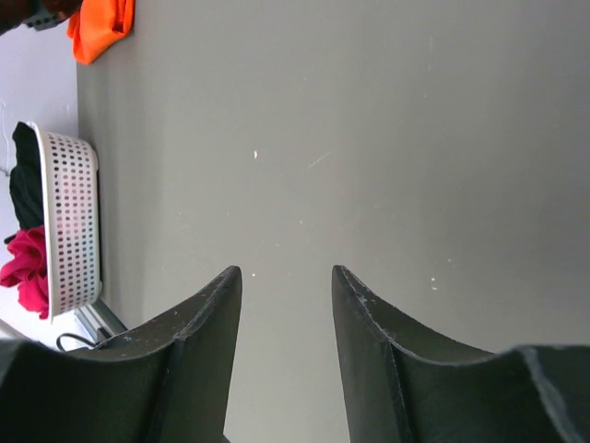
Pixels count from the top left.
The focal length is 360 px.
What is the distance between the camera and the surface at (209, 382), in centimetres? Roughly 9.0 centimetres.
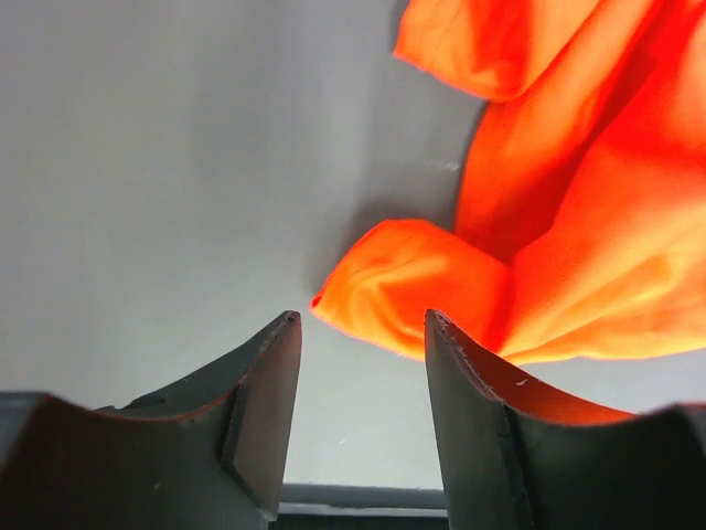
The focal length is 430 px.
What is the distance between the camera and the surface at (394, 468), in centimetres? Roughly 24.5 centimetres.
